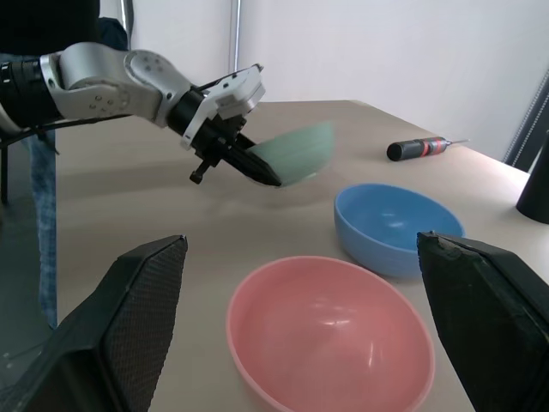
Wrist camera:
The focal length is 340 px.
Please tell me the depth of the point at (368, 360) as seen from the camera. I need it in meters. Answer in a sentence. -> In this image, the depth of the point at (368, 360) is roughly 0.253 m.
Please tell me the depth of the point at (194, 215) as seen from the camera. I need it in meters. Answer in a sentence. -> In this image, the depth of the point at (194, 215) is roughly 0.391 m.
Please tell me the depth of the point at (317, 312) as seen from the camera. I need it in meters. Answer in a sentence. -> In this image, the depth of the point at (317, 312) is roughly 0.284 m.
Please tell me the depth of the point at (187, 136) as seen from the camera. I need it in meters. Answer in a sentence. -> In this image, the depth of the point at (187, 136) is roughly 0.363 m.
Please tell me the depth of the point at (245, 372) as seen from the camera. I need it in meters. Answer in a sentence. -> In this image, the depth of the point at (245, 372) is roughly 0.192 m.
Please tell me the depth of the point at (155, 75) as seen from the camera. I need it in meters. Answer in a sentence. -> In this image, the depth of the point at (155, 75) is roughly 0.346 m.
